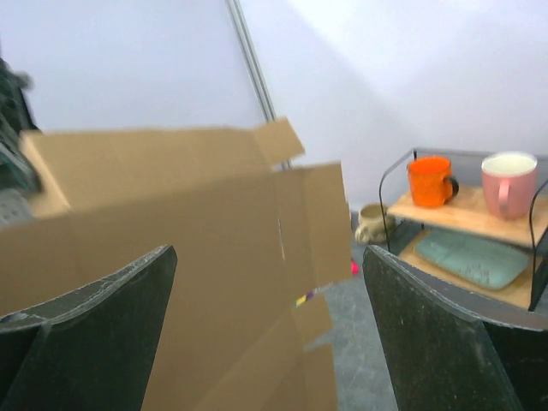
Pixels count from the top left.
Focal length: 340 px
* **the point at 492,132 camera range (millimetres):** 704
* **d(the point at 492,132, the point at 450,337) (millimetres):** 781
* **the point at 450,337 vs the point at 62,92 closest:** point at 450,337
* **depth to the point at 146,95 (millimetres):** 889
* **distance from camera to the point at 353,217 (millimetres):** 1073
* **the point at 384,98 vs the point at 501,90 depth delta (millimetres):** 185
